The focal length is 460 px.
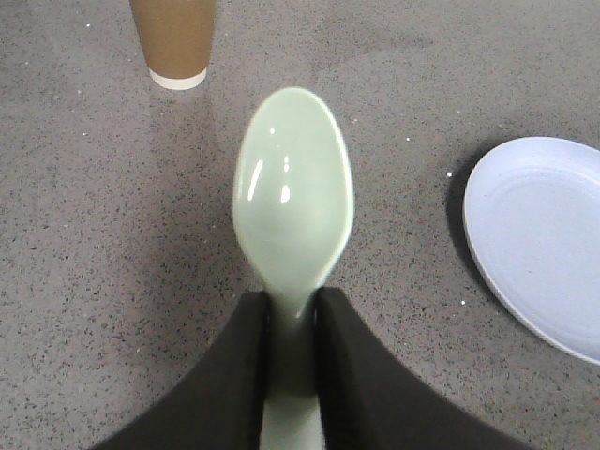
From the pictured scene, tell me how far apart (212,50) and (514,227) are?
0.360 metres

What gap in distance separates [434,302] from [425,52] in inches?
12.56

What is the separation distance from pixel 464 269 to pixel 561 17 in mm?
455

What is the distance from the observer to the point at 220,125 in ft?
1.510

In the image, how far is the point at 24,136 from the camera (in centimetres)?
42.3

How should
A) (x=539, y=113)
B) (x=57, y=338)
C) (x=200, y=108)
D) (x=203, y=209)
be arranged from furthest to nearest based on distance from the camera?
(x=539, y=113)
(x=200, y=108)
(x=203, y=209)
(x=57, y=338)

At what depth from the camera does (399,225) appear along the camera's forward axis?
1.399ft

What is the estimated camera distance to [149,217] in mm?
397

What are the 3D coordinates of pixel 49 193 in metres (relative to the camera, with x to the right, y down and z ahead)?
(-0.200, -0.010, 0.396)

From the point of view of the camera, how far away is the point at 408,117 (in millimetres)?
500

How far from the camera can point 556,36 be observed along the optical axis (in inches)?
24.37

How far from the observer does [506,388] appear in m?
0.362

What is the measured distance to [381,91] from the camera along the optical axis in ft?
1.695

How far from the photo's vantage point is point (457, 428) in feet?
0.204

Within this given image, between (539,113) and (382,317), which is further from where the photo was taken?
(539,113)

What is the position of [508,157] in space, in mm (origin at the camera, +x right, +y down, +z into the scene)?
(219, -46, 455)

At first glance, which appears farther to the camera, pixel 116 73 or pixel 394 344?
pixel 116 73

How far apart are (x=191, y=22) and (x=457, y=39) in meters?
0.353

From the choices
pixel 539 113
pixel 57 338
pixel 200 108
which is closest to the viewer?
pixel 57 338

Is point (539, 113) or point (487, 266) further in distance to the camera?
point (539, 113)

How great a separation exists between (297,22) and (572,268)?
0.395 metres

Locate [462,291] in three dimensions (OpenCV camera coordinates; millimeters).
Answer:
(153, 74, 400)

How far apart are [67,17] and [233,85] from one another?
7.89 inches
